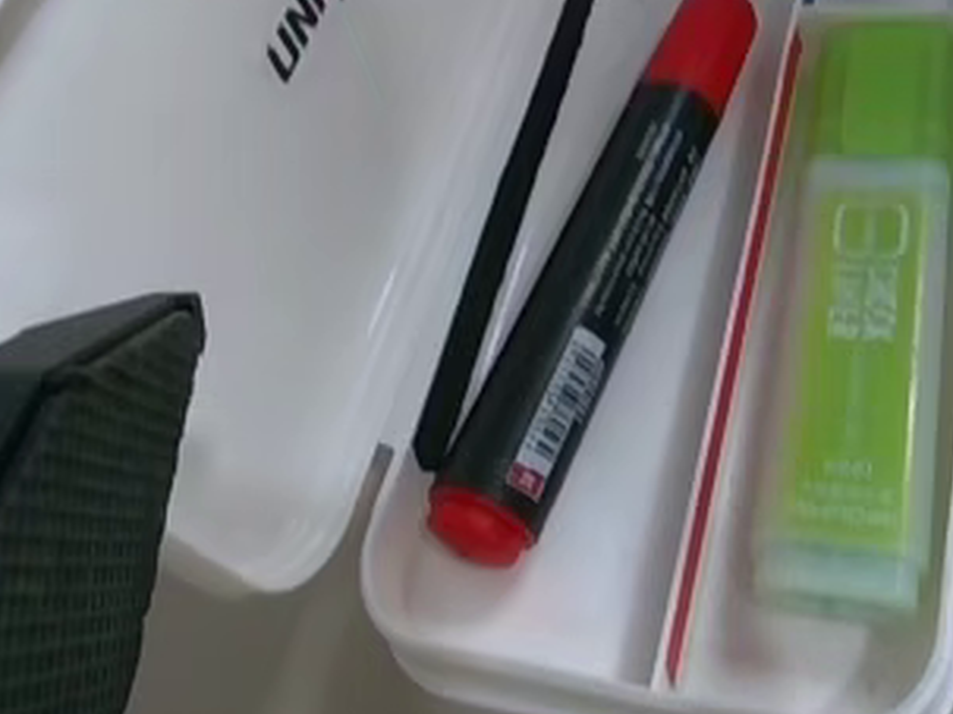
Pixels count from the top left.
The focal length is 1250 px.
[request] Rotate the picture 270 degrees clockwise. Does the white lid end up above or below the thin black strip?
[reply] Below.
[request] Hooking the white lid and towing it rightward across the picture would take it which way, toward the centre or away from the centre?
[reply] Toward the centre.
